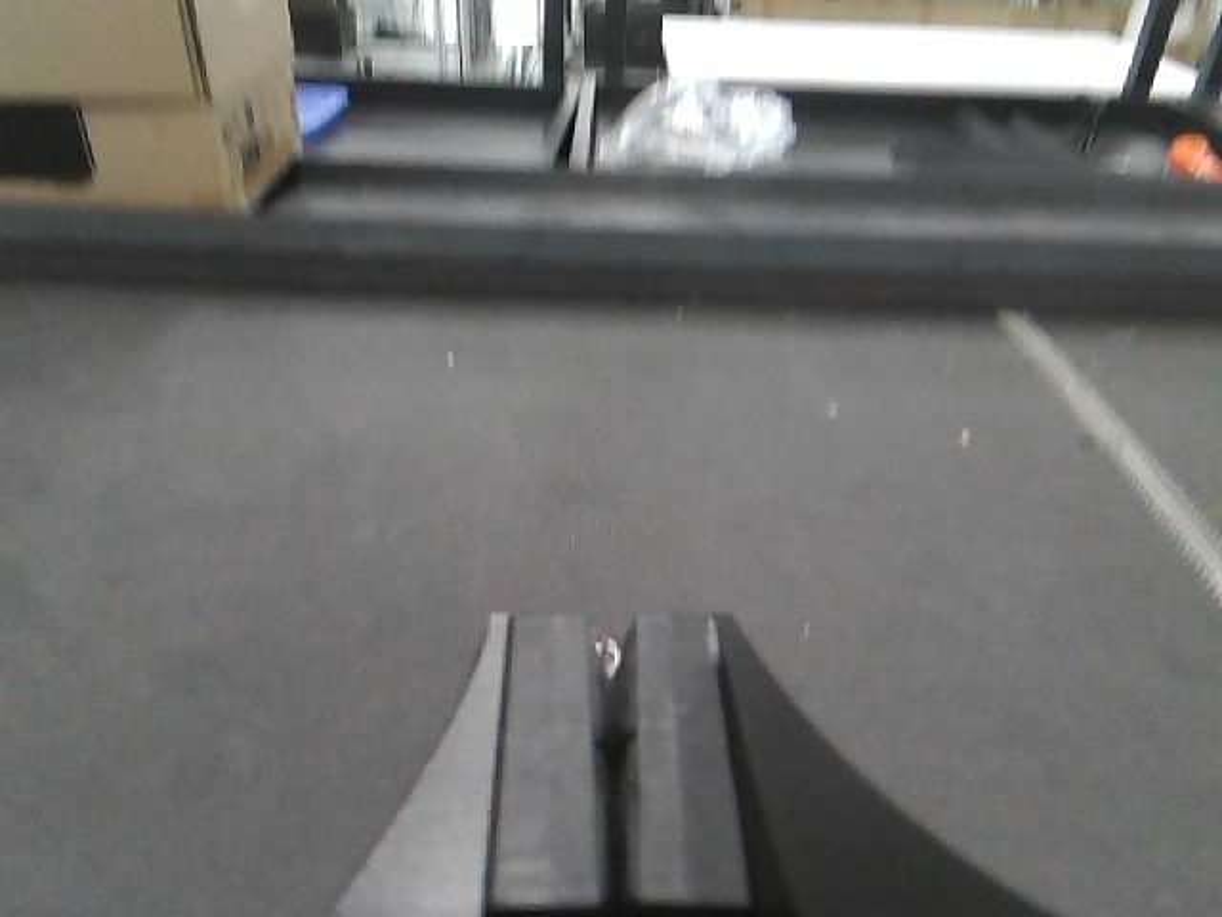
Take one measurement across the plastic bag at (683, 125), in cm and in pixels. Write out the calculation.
Physical size ≈ 28.8 cm
Opposite edges: (619, 122), (794, 132)
Size in pixels = sqrt((794 - 619)^2 + (132 - 122)^2) = 175 px
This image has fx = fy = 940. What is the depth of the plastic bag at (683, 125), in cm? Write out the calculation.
Depth = focal length * physical size / size in pixels = 940 * 28.8 / 175 = 154.7 cm
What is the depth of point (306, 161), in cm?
110.2
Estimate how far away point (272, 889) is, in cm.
39.5
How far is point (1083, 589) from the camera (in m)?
0.560
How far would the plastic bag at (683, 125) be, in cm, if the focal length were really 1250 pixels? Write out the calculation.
Depth = focal length * physical size / size in pixels = 1250 * 28.8 / 175 = 205.7 cm
